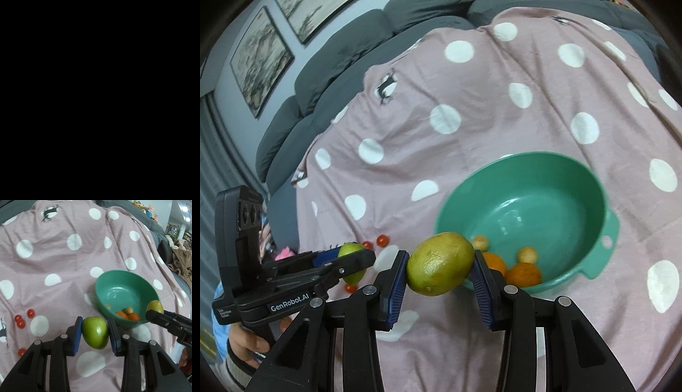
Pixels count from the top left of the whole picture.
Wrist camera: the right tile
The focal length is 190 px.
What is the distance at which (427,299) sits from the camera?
0.237 metres

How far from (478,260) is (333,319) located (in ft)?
0.279

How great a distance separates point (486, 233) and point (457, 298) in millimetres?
117

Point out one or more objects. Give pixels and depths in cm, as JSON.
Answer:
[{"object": "yellow-green mango", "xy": [440, 263], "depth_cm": 10.0}]

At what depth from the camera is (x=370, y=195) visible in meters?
0.478

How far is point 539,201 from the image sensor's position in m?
0.260

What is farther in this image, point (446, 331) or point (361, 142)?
point (361, 142)

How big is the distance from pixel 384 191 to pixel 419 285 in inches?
16.22

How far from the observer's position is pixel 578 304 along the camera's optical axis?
0.448 feet

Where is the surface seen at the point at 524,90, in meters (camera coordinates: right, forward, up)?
(0.206, 0.352, 0.282)

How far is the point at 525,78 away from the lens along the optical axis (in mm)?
339

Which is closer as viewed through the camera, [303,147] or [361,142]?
[361,142]

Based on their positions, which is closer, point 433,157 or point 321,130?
point 433,157

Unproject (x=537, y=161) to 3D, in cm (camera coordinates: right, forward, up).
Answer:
(14.2, 24.0, 6.6)

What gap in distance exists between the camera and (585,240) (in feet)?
0.567

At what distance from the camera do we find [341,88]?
51.8cm

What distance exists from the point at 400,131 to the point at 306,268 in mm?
356

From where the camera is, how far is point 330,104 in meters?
0.546
